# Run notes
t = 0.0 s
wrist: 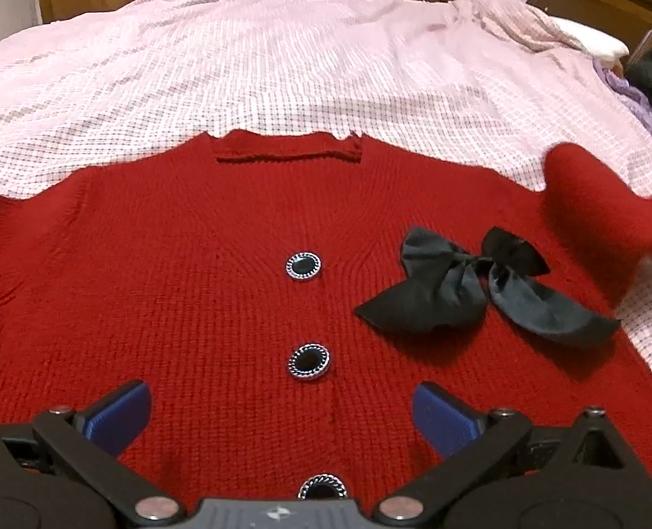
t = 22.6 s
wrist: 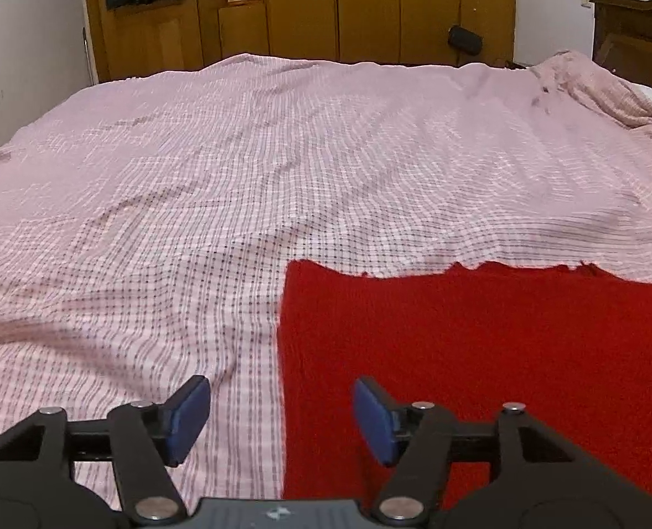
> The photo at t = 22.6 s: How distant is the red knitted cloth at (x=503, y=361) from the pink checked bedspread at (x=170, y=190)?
38.6cm
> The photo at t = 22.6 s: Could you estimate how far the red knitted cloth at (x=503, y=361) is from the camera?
25.7cm
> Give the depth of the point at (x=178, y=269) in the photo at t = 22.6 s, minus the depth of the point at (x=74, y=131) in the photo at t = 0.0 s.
-5.2cm
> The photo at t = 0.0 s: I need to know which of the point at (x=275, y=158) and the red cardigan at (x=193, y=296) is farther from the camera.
the point at (x=275, y=158)
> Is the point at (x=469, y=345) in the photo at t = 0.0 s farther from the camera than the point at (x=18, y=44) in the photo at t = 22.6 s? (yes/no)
no
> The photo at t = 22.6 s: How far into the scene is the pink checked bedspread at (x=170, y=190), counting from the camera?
45.0cm
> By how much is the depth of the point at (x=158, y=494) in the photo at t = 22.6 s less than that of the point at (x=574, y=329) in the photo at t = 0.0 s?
16.8cm
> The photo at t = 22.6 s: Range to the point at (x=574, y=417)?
21.3cm
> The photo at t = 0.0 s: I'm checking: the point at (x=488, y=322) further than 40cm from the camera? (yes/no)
no
